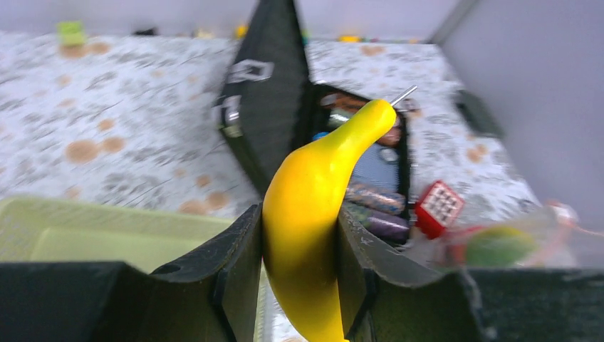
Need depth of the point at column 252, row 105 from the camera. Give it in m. I'd estimate 0.329 meters.
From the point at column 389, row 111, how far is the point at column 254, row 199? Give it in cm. About 38.2 centimeters.
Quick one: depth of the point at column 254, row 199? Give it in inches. Somewhere near 19.1 inches.
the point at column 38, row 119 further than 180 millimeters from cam Yes.
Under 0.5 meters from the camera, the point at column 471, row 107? No.
